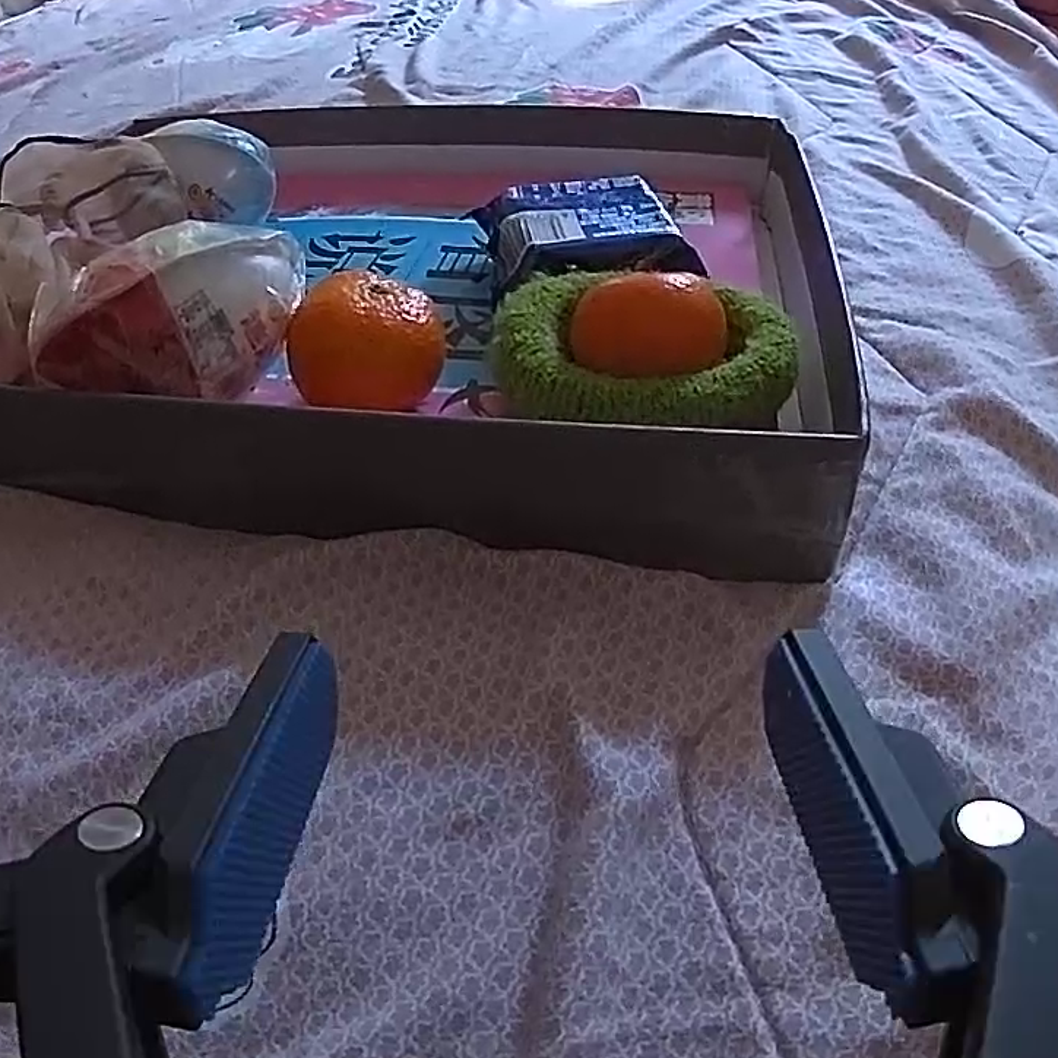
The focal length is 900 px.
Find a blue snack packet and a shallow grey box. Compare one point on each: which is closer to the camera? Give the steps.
Blue snack packet: pixel (553, 222), depth: about 26.8 cm
Shallow grey box: pixel (748, 506), depth: about 17.9 cm
Depths: 17.9 < 26.8
Answer: shallow grey box
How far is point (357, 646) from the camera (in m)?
0.168
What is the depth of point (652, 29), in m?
0.559
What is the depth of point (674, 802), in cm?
14.1
